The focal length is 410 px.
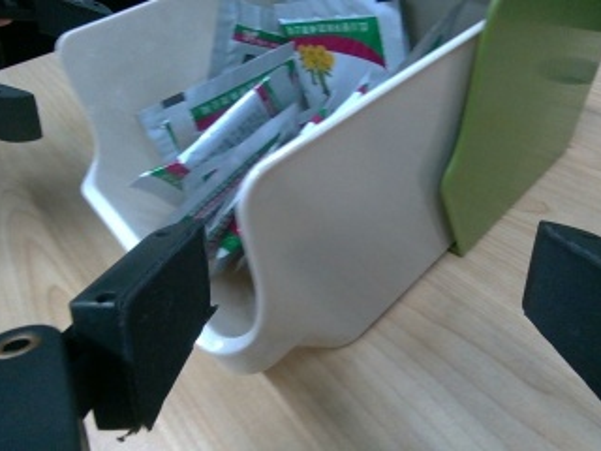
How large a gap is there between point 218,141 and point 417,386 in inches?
5.34

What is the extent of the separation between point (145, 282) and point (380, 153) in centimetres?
7.3

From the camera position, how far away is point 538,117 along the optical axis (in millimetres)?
178

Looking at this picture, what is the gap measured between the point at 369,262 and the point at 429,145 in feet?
0.149

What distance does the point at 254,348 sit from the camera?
0.122 meters

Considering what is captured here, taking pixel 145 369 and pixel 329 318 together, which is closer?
pixel 145 369

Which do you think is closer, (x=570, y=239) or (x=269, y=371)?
(x=570, y=239)

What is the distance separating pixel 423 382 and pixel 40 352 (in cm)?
14.1

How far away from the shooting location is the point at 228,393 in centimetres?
17.1

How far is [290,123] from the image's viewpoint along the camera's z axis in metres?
0.205

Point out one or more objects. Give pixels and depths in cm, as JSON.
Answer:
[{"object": "white open-fronted box", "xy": [352, 217], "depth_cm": 12.3}]

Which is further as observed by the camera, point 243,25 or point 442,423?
point 243,25

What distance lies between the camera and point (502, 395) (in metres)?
0.153

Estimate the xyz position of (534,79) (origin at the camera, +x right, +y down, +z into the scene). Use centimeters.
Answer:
(9.1, -5.7, 15.3)

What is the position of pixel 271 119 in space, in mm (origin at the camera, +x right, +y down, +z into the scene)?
(-14, -53, 203)

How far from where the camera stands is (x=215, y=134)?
0.189 m

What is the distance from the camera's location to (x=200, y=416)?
16.6 cm

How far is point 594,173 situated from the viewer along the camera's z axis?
0.754ft
